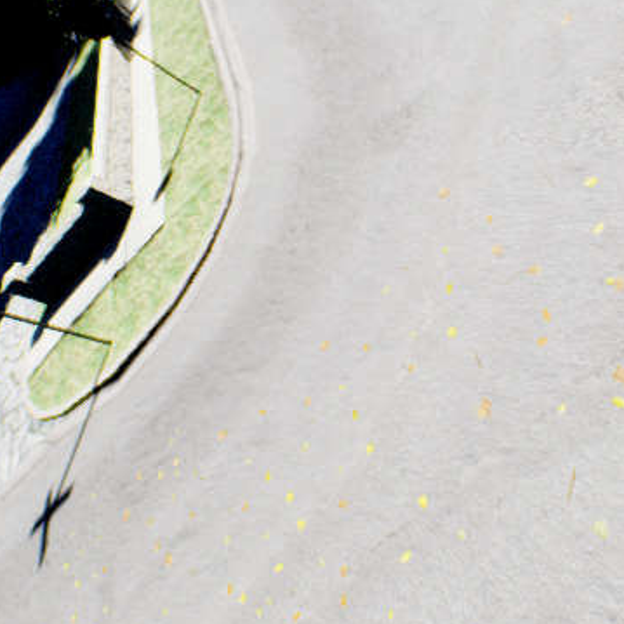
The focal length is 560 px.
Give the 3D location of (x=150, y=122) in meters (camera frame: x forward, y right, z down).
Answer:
(12.43, -3.47, -4.22)

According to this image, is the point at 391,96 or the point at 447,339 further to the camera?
the point at 391,96

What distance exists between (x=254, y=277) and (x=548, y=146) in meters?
4.10

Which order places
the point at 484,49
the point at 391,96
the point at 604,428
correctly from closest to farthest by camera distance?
the point at 604,428
the point at 484,49
the point at 391,96

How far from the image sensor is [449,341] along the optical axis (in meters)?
4.78

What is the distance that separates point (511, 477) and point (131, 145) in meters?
11.2

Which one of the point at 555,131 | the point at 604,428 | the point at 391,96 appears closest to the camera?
the point at 604,428

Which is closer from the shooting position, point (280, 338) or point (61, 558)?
point (280, 338)

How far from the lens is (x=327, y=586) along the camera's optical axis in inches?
198

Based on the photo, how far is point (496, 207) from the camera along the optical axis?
189 inches

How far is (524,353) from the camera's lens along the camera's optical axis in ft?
13.8

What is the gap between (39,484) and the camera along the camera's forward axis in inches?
387

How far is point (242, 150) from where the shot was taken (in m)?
8.91

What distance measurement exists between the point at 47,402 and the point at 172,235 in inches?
140

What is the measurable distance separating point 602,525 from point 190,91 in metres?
10.7

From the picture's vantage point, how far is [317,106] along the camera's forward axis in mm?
7696

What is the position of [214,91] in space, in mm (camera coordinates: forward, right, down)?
(10449, -1815, -4222)

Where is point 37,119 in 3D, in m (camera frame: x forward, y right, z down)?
(22.27, -10.24, -7.52)

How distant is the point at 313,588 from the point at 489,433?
2.03 m

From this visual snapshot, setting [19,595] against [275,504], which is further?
[19,595]

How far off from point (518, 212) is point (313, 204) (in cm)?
300

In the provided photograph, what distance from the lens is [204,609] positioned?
6.08m

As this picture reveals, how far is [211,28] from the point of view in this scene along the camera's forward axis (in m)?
11.9
